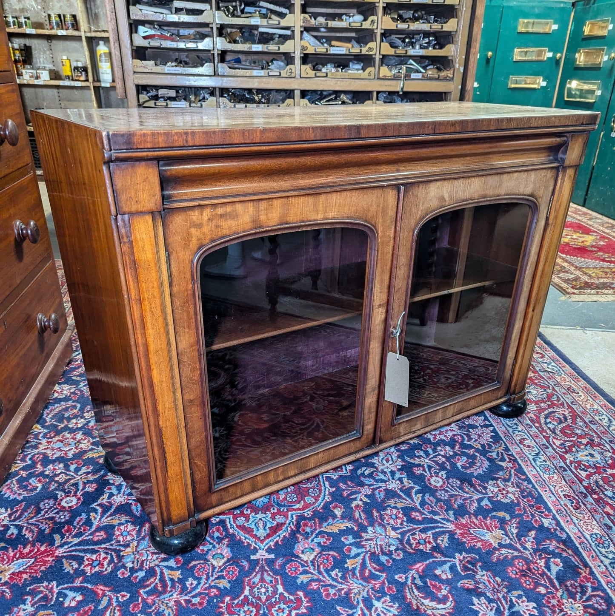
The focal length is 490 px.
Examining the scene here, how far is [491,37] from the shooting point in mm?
4500

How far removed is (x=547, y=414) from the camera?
63.4 inches

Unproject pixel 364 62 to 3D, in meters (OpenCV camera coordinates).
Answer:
(0.36, -1.55, 3.06)

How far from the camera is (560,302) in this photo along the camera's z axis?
2.48 m

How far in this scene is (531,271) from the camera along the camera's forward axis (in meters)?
1.35

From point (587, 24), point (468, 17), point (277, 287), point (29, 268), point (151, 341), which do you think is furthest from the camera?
point (587, 24)

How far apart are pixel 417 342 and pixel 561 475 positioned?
21.7 inches

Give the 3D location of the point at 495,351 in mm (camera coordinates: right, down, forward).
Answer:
(564, 130, 1459)

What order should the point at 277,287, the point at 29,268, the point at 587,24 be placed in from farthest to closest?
the point at 587,24, the point at 29,268, the point at 277,287

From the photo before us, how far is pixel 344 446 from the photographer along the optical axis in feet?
4.11

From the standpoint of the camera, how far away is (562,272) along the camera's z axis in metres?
2.87

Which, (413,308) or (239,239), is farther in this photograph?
(413,308)

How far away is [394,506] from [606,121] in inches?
162

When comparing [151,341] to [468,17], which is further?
[468,17]

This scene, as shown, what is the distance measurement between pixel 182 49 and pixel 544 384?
2515 mm

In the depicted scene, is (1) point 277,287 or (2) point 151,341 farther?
(1) point 277,287

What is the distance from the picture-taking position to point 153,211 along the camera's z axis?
793 mm

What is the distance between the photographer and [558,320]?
2.29 meters

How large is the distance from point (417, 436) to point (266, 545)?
21.3 inches

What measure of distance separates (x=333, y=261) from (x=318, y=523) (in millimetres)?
636

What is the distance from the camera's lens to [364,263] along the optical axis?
3.58 ft

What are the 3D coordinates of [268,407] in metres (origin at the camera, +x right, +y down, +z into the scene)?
(-0.10, 0.27, 1.30)

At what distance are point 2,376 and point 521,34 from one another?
16.4 feet
